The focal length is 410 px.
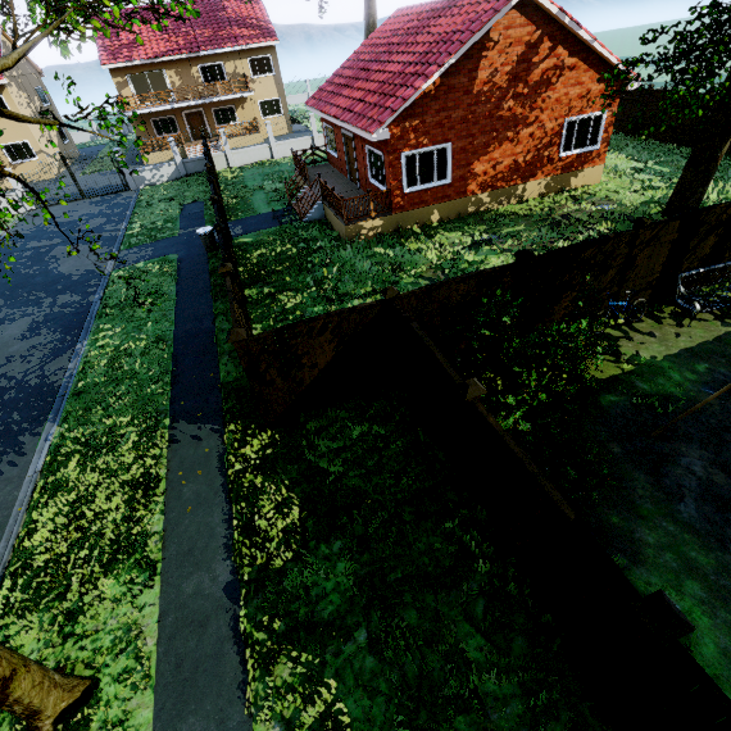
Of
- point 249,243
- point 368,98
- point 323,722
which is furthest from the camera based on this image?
point 249,243

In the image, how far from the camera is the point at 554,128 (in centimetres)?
1617

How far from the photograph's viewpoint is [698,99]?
838 centimetres

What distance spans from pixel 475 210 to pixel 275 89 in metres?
28.6

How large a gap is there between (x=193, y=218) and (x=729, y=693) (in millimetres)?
24105

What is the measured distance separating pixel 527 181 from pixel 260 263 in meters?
11.5

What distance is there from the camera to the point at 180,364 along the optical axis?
451 inches

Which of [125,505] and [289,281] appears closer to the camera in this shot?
[125,505]

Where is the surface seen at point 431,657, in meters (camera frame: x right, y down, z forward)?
(0.88, 3.87, 5.42)

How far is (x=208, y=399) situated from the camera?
10176 mm

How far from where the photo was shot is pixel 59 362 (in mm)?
12564

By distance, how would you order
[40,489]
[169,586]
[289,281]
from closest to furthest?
[169,586] → [40,489] → [289,281]

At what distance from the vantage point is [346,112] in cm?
1641

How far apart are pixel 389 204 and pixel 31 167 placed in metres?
34.6

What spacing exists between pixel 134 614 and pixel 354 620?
11.5 feet

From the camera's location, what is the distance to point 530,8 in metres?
13.5

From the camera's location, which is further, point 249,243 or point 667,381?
point 249,243

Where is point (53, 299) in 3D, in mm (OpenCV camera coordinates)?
(-12026, -2548, 16064)

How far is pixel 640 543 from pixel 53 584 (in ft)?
31.2

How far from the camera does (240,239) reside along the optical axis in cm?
1816

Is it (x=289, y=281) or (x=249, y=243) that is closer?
(x=289, y=281)

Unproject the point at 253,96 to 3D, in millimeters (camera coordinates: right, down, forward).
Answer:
(-9673, -23225, 35733)

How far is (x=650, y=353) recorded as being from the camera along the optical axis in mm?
9313
